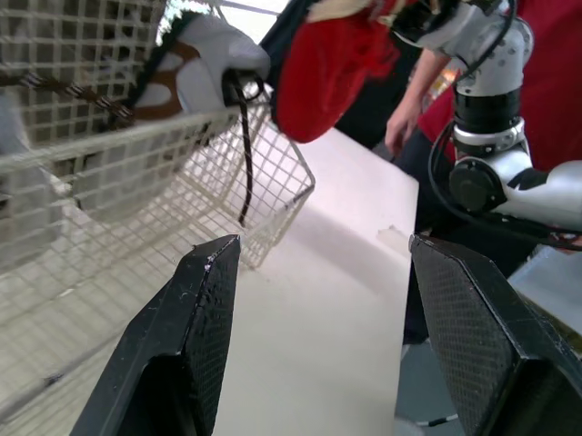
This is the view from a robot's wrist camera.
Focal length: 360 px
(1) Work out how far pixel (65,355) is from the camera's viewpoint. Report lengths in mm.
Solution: Approximately 218 millimeters.
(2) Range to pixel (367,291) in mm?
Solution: Approximately 403 millimeters.
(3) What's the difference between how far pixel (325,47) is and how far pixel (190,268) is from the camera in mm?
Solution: Approximately 126 millimeters.
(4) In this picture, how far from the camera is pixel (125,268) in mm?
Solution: Approximately 282 millimeters.
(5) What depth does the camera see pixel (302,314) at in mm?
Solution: Approximately 332 millimeters.
